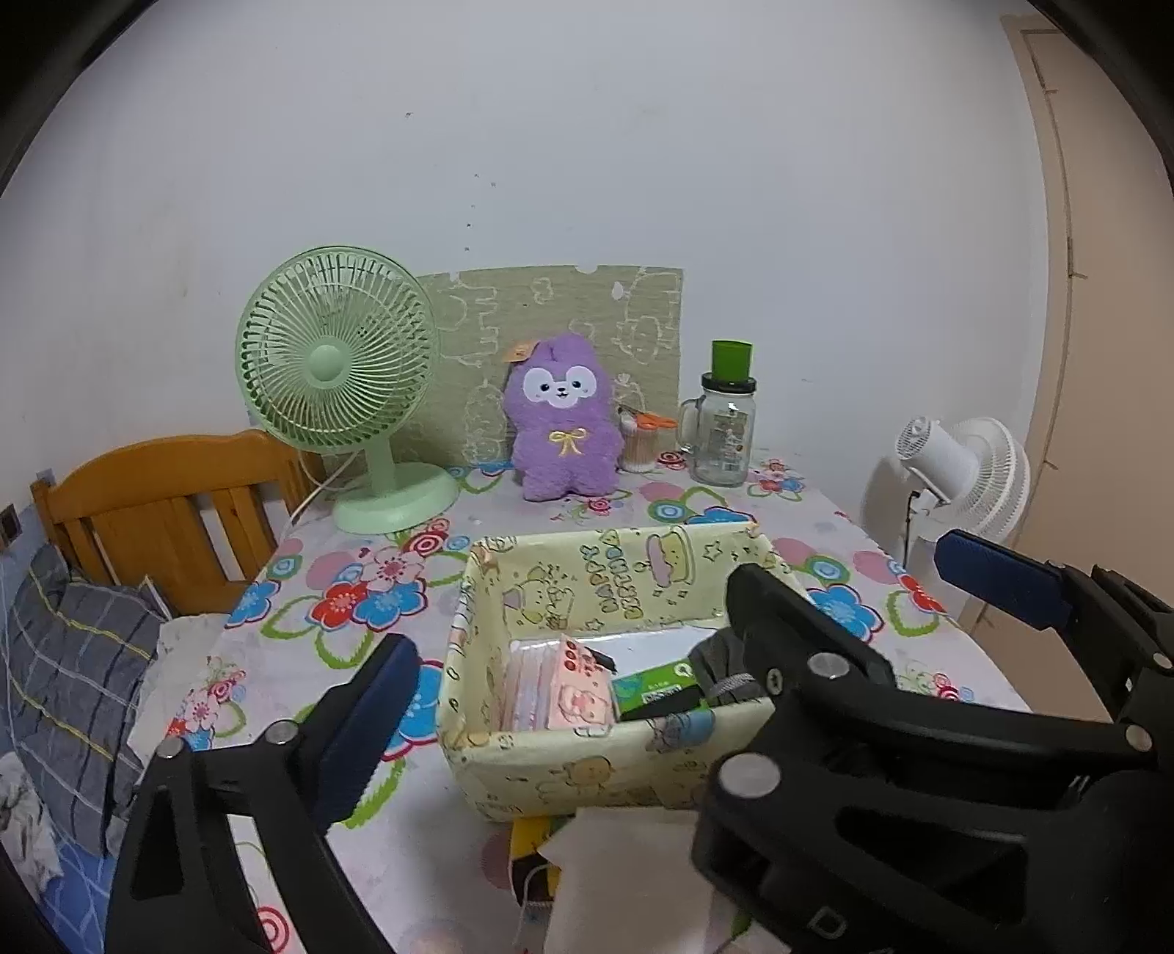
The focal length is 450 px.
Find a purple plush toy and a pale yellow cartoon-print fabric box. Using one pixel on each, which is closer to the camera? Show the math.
Purple plush toy: at (569, 442), depth ≈ 52.6 cm
Pale yellow cartoon-print fabric box: at (650, 577), depth ≈ 30.5 cm
Depths: 30.5 < 52.6
Answer: pale yellow cartoon-print fabric box
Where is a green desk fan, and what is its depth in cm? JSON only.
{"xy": [336, 336], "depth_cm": 34.2}
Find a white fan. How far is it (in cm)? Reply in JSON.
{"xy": [972, 468], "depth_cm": 57.8}
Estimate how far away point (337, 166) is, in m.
0.41
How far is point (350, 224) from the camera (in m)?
0.46
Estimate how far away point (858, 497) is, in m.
0.80
